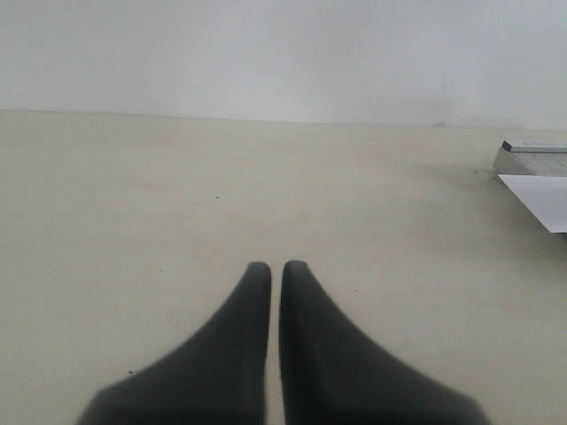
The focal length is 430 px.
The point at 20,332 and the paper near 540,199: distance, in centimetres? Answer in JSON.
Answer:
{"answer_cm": 51.2}
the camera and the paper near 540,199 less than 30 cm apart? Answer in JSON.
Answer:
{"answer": false}
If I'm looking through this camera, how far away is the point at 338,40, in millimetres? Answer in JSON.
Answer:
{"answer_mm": 635}
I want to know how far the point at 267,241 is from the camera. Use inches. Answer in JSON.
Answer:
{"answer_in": 17.3}
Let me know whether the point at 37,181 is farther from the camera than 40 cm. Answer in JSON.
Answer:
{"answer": true}
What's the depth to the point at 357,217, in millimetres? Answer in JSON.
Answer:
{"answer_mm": 487}
